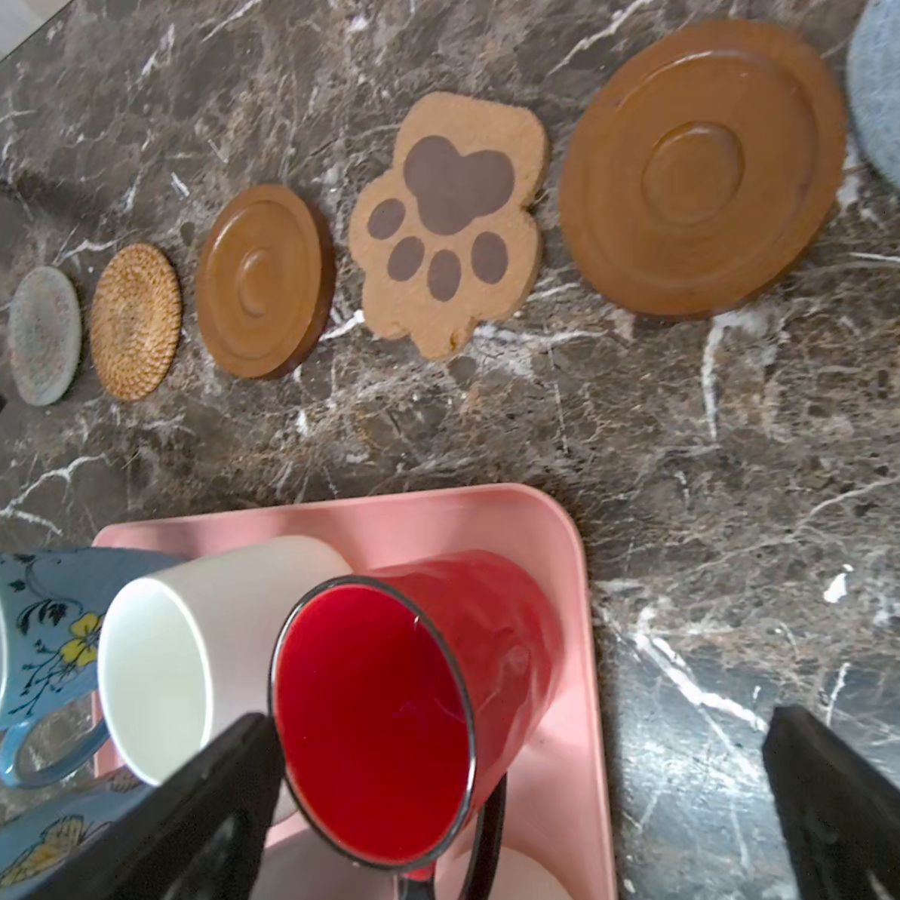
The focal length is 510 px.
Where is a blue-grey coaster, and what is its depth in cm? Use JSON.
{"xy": [44, 322], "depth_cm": 42.2}
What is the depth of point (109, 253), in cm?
39.3
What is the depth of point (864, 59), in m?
0.185
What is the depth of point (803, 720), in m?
0.086
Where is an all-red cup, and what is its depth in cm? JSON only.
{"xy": [416, 655], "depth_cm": 24.8}
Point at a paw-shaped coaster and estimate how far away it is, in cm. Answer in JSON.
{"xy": [442, 228], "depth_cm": 25.7}
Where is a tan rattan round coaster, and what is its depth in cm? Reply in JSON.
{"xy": [135, 299], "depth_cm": 36.8}
